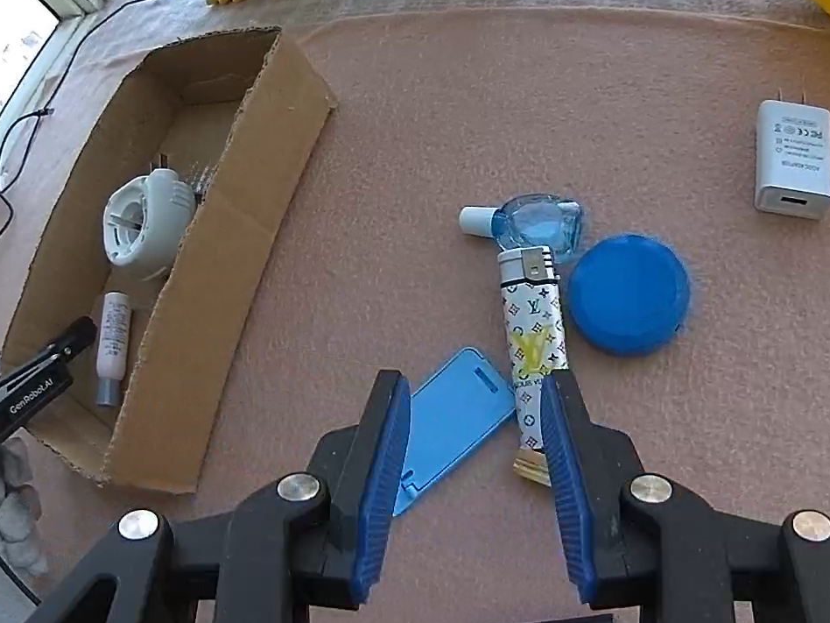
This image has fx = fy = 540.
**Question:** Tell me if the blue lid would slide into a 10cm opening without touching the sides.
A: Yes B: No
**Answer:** A

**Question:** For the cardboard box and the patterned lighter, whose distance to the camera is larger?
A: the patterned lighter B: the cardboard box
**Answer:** B

